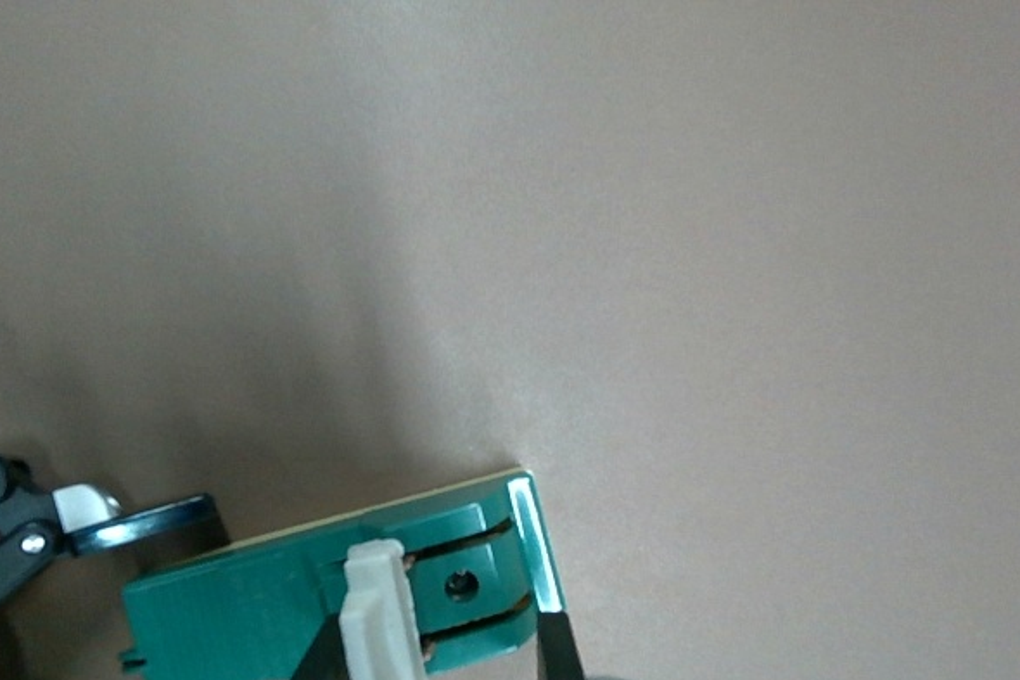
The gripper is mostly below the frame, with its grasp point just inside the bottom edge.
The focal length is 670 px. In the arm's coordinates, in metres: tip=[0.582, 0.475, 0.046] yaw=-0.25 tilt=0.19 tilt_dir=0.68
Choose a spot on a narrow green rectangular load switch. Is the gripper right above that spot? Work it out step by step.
Narrow green rectangular load switch: at (227, 622)
Spot straight below the gripper: (443, 648)
Gap right in the image: about -0.059 m
Gap up in the image: about 0.005 m
Image right, in the arm's axes = (cos(yaw), sin(yaw)) = (cos(-0.25), sin(-0.25)) = (0.969, -0.247)
Image up, in the arm's axes = (-sin(yaw), cos(yaw)) = (0.247, 0.969)
Move = gap right * image right + gap up * image up = -0.059 * (0.969, -0.247) + 0.005 * (0.247, 0.969) = (-0.056, 0.019) m
Goal = tip + move = (0.582, 0.475) + (-0.056, 0.019) = (0.526, 0.494) m
Length of the move = sqrt((-0.056)^2 + 0.019^2) = 0.059 m
Lined up (within 0.02 m)? 0.059 >= 0.02, so no
